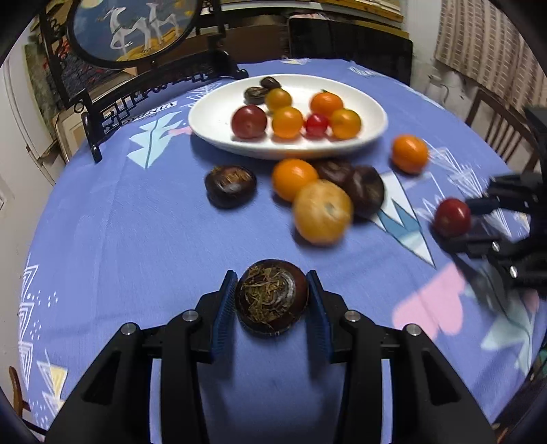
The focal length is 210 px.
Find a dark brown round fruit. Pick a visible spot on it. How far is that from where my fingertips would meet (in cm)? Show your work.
Where the fingertips would meet: pixel (270, 279), depth ≈ 13.1 cm
Dark brown round fruit: pixel (271, 302), depth ≈ 9.6 cm
Forward = object depth - fingertip depth = 9.6 - 13.1 = -3.5 cm
Right of the fingertips ≈ 0.1 cm
Down from the fingertips ≈ 0.2 cm
Straight-line distance = sqrt(forward^2 + right^2 + down^2) = sqrt((-3.5)^2 + 0.1^2 + 0.2^2) = 3.5 cm
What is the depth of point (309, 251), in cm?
14.5
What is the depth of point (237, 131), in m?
0.201
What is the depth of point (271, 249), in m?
0.148
